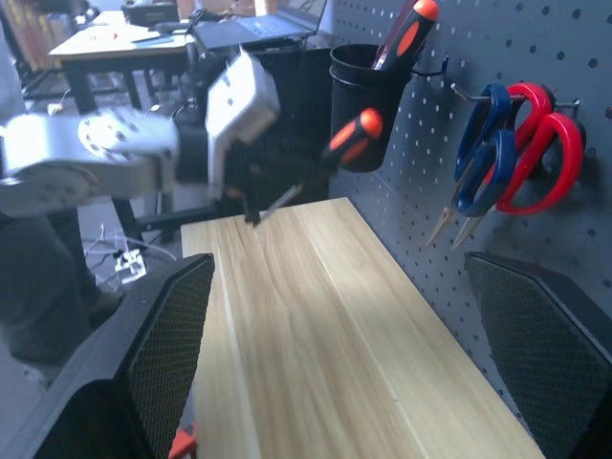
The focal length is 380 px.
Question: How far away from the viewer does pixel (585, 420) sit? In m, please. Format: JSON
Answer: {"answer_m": 0.062}

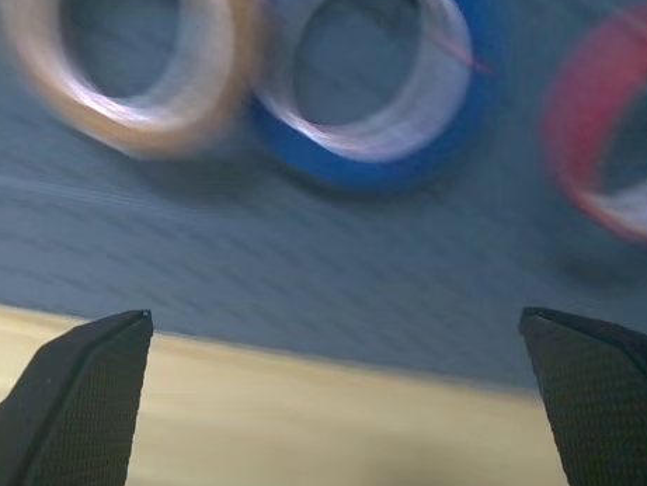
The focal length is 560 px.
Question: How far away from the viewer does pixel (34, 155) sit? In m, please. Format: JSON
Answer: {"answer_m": 0.253}

